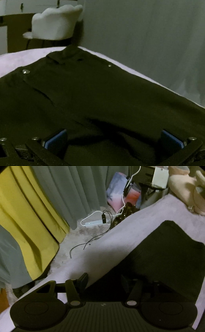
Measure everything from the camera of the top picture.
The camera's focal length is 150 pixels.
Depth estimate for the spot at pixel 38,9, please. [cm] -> 120 cm
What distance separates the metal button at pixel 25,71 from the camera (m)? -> 0.28 m
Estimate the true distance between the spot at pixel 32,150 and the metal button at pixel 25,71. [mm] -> 249 mm
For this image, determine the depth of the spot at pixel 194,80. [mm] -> 832 mm
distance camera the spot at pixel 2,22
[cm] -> 99 cm
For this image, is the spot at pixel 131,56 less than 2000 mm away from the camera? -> yes
